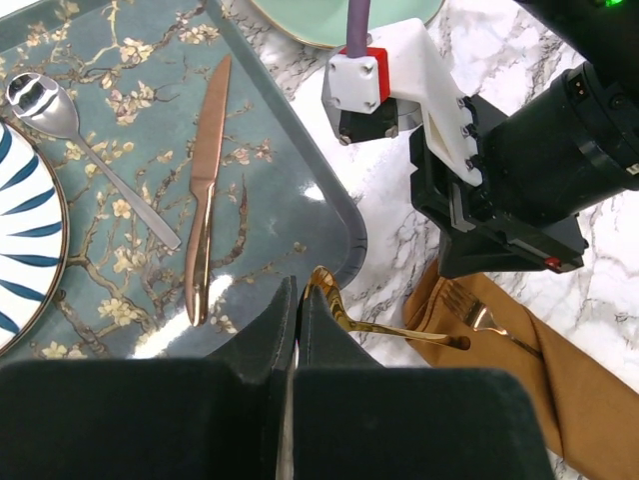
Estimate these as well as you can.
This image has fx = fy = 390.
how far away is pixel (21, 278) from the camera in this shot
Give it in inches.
around 10.6 inches
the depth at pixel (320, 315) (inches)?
around 4.2 inches
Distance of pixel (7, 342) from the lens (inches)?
around 10.3 inches
